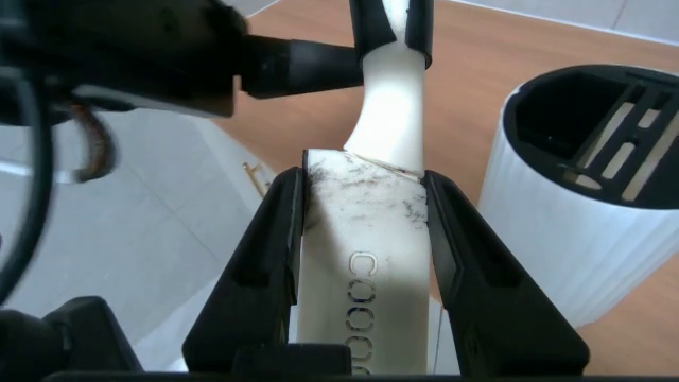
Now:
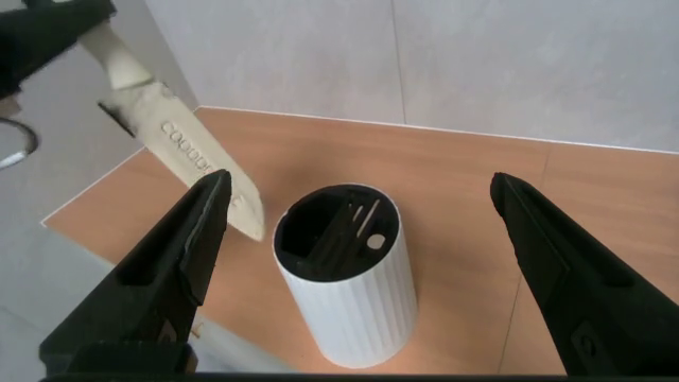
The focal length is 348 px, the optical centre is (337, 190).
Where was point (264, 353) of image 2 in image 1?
hidden
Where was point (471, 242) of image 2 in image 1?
out of view
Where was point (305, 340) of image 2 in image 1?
hidden
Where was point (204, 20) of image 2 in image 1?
out of view
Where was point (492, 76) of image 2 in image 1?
out of view
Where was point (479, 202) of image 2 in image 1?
out of view
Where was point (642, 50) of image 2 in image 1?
out of view
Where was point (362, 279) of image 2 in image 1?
out of view
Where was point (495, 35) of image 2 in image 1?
out of view
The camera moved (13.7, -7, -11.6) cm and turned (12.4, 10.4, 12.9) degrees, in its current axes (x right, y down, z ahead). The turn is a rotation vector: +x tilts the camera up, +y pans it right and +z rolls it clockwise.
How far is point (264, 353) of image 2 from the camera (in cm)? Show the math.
In image 1: hidden, so can't triangulate
Depth ≈ 51.7 cm
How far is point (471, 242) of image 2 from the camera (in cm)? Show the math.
In image 1: out of view, so can't triangulate
Depth ≈ 59.3 cm
